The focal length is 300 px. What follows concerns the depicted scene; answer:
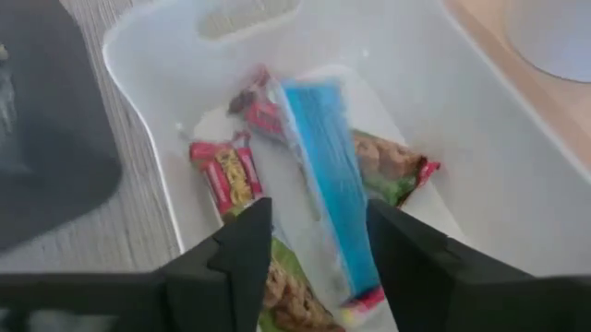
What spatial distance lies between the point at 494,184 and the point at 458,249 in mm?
94

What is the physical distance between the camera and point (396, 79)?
176mm

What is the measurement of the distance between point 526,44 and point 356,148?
0.15m

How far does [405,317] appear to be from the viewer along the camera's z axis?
0.265 feet

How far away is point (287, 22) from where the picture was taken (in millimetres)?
171

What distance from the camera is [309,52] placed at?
0.20m

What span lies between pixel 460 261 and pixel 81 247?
0.20 meters

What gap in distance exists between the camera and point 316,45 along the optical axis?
0.19 m

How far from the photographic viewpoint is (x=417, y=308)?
0.240ft

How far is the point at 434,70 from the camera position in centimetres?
14.8

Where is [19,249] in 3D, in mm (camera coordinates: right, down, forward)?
(-168, 52, 180)

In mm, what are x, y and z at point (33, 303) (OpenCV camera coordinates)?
(-30, 16, 34)

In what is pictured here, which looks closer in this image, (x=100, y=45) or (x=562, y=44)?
(x=562, y=44)

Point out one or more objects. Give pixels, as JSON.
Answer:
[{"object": "blue bar", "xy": [322, 166]}]

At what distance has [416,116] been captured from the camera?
17.2 centimetres

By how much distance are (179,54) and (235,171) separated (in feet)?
0.22

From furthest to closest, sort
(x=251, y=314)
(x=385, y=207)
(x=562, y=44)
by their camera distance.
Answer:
(x=562, y=44) > (x=385, y=207) > (x=251, y=314)

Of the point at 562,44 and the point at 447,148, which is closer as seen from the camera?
the point at 447,148
